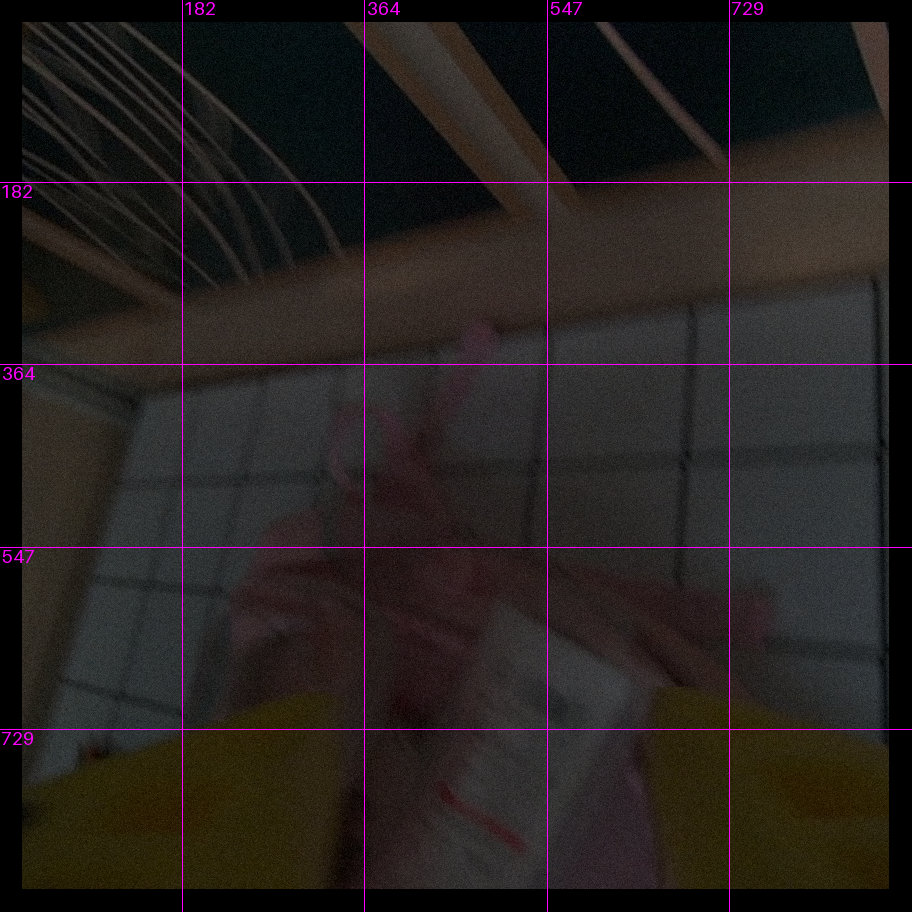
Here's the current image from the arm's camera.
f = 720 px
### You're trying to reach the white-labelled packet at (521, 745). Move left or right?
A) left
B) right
B) right

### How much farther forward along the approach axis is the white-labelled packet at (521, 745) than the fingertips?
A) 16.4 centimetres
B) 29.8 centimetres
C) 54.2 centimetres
A) 16.4 centimetres

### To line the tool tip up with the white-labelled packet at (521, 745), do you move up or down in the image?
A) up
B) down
B) down

